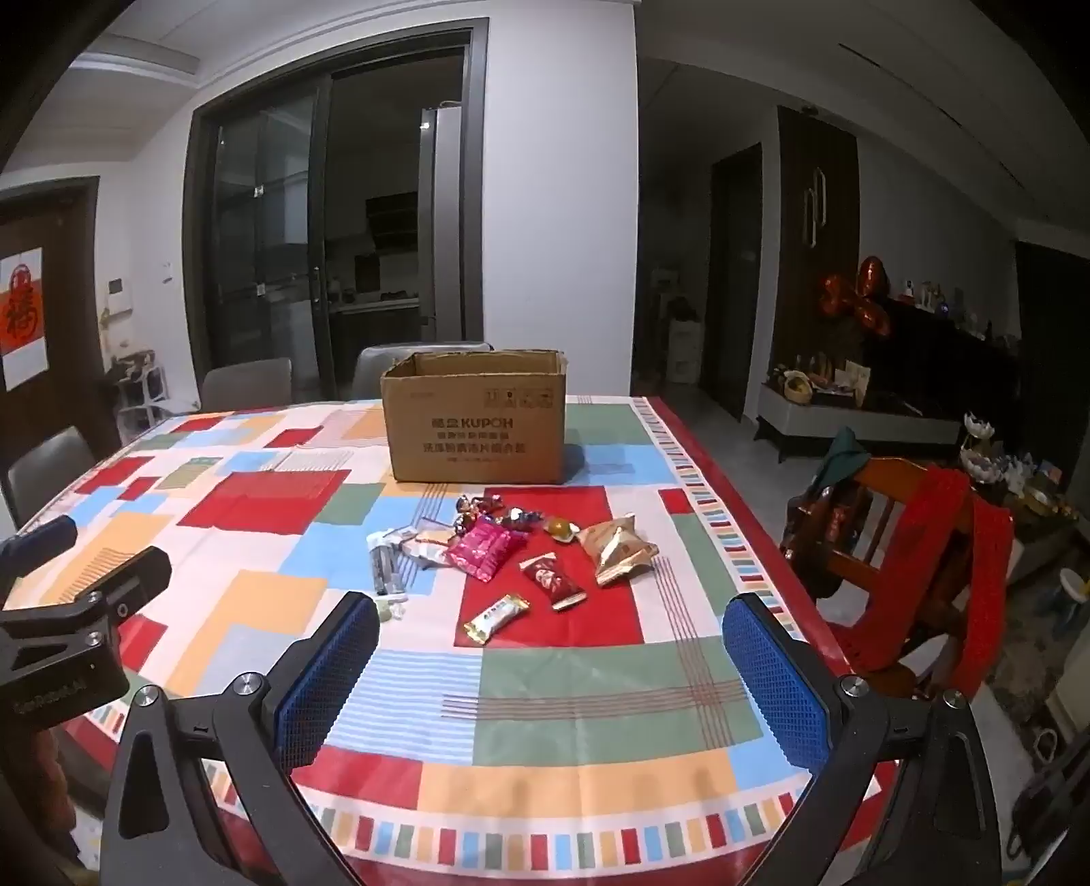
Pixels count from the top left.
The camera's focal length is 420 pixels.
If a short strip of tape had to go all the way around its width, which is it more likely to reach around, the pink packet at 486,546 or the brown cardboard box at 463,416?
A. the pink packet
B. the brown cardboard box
A
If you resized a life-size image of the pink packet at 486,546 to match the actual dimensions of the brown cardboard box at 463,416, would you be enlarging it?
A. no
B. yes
B
